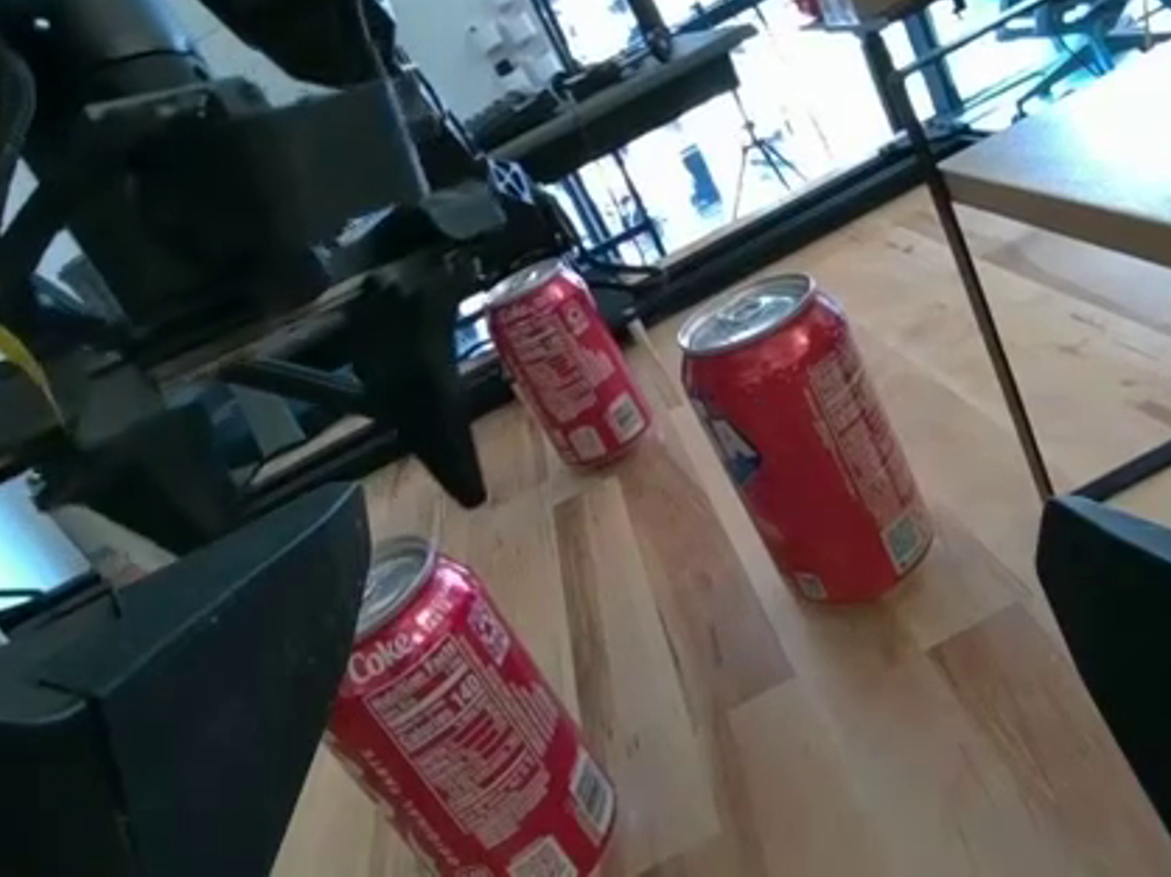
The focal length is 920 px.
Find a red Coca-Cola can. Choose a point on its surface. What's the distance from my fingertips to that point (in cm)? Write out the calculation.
Where the fingertips would meet: at (729, 532), depth ≈ 10.9 cm
Red Coca-Cola can: at (780, 390), depth ≈ 32.1 cm
Forward = object depth − fingertip depth = 32.1 − 10.9 = 21.2 cm
Right of the fingertips ≈ 3.8 cm
Down from the fingertips ≈ -1.3 cm
Distance = √(forward² + right² + down²) = √(21.2² + 3.8² + (-1.3)²) = 21.6 cm
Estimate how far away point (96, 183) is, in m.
0.234
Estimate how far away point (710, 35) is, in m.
1.177
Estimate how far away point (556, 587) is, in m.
0.479
